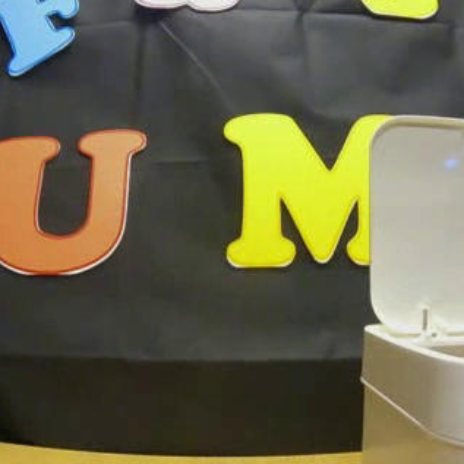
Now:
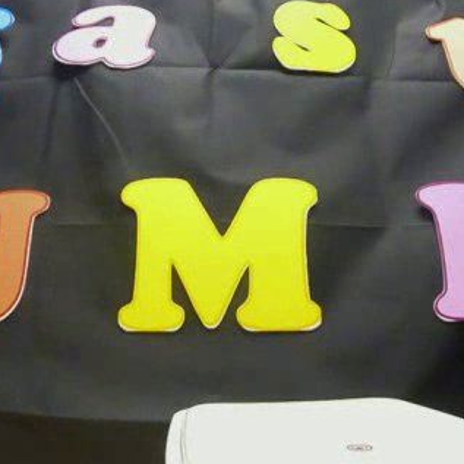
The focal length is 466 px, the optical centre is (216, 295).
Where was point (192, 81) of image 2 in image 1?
[282, 23]
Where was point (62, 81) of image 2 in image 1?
[146, 24]
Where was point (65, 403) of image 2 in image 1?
[176, 346]
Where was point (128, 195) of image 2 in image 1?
[230, 130]
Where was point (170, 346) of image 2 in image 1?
[281, 282]
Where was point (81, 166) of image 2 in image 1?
[176, 104]
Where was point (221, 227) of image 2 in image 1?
[328, 161]
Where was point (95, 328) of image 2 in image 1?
[202, 266]
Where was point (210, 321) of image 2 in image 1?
[321, 255]
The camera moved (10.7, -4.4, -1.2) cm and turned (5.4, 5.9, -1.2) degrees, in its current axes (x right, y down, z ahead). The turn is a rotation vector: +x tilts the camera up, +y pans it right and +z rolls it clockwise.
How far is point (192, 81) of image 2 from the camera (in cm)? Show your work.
In image 1: (282, 23)
Lens distortion: too large to triangulate
Depth ≈ 84.4 cm
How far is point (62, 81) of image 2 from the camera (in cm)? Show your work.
In image 1: (146, 24)
Lens distortion: too large to triangulate
Depth ≈ 83.0 cm
